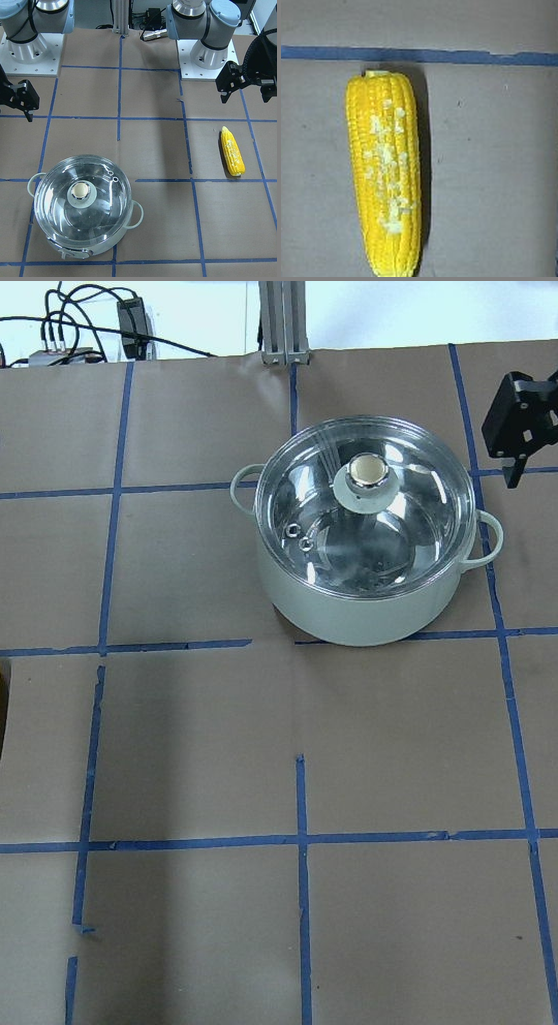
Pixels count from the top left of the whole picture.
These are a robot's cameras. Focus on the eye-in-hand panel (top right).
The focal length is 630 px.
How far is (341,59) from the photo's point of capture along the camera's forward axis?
0.497 m

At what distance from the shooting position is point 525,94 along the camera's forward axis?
48.2 cm

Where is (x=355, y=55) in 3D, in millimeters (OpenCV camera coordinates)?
(-48, -64, 495)

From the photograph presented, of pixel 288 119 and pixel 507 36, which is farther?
pixel 288 119

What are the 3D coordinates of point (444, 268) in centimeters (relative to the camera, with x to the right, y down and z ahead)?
(2.0, 10.6, 52.1)

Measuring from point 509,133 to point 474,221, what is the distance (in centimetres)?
7.8

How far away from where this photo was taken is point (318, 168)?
51.9cm

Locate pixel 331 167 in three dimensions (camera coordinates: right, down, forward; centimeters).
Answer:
(-7.0, 2.3, 51.7)

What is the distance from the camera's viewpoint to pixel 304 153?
0.517 meters

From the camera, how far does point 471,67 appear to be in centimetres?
48.4

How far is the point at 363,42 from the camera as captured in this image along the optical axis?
1.614ft

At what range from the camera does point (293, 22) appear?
496 mm

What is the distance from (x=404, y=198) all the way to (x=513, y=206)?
9.3cm

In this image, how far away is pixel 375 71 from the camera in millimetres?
470

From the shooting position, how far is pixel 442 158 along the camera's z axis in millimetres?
502

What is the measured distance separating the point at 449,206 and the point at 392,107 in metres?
0.104

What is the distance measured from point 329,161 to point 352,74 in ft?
0.239

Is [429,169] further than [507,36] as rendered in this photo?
Yes

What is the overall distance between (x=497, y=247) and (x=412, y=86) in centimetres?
14.7
